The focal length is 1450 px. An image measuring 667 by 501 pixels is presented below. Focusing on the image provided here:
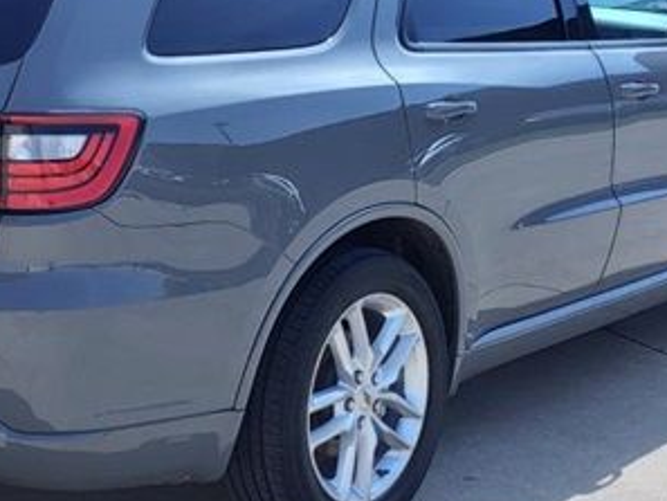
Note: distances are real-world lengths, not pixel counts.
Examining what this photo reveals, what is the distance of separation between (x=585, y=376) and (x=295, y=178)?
91.8 inches

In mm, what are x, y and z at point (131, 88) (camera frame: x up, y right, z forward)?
(367, -460, 3259)

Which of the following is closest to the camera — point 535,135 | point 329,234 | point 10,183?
point 10,183

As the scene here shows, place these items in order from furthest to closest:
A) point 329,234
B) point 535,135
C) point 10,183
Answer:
point 535,135
point 329,234
point 10,183

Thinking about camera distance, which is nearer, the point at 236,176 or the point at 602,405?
the point at 236,176

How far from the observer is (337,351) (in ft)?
12.7

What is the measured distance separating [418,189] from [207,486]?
3.79 ft

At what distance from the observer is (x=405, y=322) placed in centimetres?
408

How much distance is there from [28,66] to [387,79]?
3.75 feet

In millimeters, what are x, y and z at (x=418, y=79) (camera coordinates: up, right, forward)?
(480, 240, 4057)

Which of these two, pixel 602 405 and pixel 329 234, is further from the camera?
pixel 602 405

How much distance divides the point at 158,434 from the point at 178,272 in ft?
1.29

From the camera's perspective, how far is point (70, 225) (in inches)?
124

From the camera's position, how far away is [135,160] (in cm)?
322

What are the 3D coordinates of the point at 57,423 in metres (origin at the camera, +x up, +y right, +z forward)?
(-0.39, -0.62, 3.25)

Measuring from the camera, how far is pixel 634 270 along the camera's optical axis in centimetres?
522

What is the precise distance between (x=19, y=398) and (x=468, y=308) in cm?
157

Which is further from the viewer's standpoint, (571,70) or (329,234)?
(571,70)

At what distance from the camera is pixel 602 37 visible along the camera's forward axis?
5.01 m

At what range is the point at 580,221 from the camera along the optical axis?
479cm

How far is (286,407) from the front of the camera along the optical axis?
367 centimetres

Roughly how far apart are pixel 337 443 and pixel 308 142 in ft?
2.85

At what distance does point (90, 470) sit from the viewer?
333cm
